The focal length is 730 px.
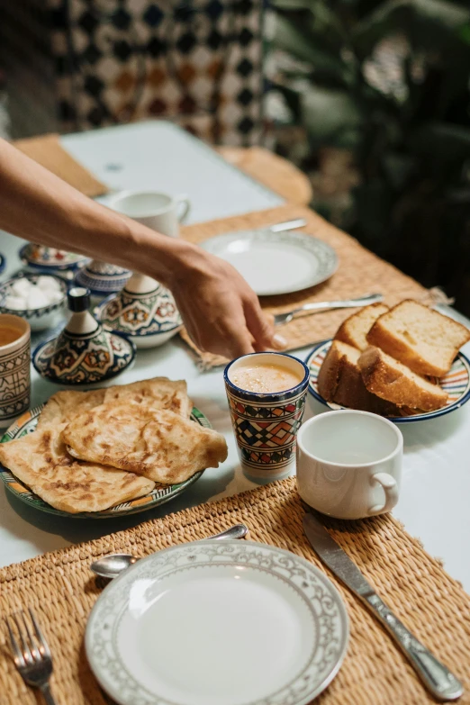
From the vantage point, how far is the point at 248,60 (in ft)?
12.5

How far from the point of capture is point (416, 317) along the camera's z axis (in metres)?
1.25

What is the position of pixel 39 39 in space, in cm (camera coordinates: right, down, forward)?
(-96, -154, 358)

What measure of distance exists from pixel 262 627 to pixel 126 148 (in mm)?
1937

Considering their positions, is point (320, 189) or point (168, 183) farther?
point (320, 189)

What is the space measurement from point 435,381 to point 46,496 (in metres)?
0.62

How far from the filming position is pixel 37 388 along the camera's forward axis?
1.25m

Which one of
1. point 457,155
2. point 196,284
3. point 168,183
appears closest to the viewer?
point 196,284

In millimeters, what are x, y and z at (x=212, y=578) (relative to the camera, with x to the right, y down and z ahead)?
(-24, 248, 800)

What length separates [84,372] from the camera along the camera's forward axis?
47.2 inches

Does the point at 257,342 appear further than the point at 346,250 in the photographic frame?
No

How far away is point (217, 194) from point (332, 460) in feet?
4.10

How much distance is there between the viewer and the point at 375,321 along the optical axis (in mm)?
1178

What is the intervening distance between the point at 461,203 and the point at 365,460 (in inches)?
102

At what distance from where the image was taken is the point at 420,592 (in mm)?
795

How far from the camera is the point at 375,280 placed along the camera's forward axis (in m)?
1.56

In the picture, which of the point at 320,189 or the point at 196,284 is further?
the point at 320,189

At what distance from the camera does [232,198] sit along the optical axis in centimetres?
200

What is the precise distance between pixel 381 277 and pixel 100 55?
2495 mm

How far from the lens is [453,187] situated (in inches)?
132

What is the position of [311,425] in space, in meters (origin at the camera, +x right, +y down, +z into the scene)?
(0.10, 0.09, 0.94)

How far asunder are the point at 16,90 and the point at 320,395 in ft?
12.8

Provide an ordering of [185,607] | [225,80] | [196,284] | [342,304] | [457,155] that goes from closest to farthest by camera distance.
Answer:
[185,607] → [196,284] → [342,304] → [457,155] → [225,80]
